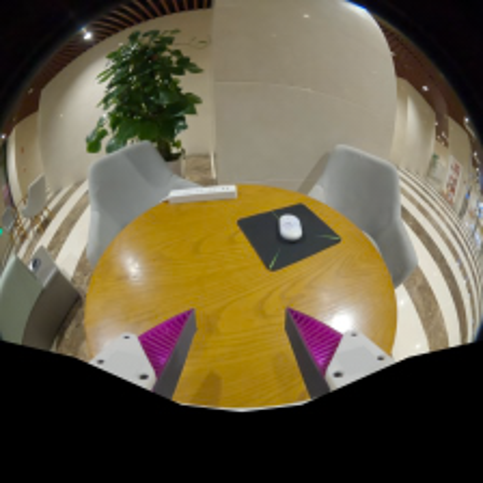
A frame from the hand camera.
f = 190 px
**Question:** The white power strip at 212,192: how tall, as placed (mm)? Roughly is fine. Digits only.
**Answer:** 29

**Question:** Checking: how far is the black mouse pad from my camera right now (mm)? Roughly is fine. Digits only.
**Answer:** 514

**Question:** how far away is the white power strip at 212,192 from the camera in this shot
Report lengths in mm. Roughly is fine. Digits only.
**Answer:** 620

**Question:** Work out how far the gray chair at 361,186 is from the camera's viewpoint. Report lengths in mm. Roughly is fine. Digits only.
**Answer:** 948

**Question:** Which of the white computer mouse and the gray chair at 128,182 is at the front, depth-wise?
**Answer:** white computer mouse

